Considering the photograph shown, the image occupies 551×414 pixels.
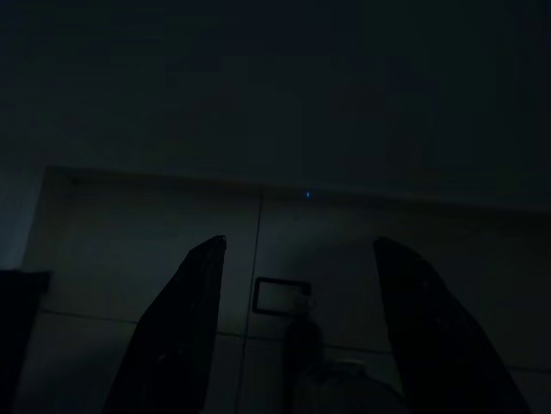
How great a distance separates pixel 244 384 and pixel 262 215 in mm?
305

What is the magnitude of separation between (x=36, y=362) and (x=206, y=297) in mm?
721

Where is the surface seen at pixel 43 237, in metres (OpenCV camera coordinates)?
(-0.425, 0.054, 0.622)

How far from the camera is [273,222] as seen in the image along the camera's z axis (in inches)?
26.03

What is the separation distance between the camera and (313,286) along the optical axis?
0.634 metres

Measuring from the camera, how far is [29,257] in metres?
0.596

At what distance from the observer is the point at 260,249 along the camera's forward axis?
2.135 feet

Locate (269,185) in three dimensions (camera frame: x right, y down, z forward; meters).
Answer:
(-0.013, -0.042, 0.656)

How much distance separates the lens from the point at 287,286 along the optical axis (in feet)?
2.084

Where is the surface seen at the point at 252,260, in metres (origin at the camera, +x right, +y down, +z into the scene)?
(-0.043, 0.099, 0.646)

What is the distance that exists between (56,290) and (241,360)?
37.4 centimetres

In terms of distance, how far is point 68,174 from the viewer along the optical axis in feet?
2.183

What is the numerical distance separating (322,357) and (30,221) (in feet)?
1.833

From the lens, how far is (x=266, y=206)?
0.667 metres

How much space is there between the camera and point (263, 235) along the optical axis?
0.656 meters

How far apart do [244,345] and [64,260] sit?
0.385m

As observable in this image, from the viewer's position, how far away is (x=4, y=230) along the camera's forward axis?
56.1 centimetres
